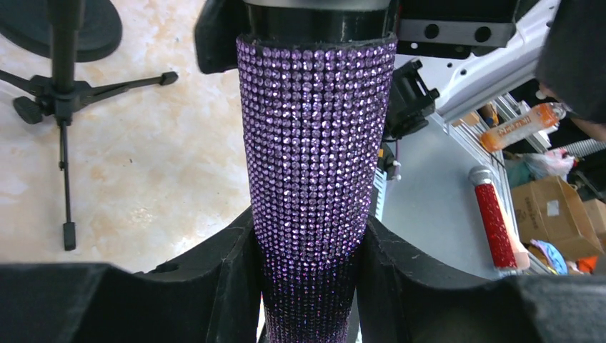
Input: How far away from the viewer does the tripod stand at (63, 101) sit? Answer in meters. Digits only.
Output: 0.245
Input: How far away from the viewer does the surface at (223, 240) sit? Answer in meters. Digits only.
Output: 0.096
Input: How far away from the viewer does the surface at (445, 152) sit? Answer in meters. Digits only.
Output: 0.725
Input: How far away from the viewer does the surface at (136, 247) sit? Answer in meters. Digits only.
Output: 0.272
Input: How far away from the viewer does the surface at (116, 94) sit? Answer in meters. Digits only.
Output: 0.303
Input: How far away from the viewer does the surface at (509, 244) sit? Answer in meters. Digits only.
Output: 0.623
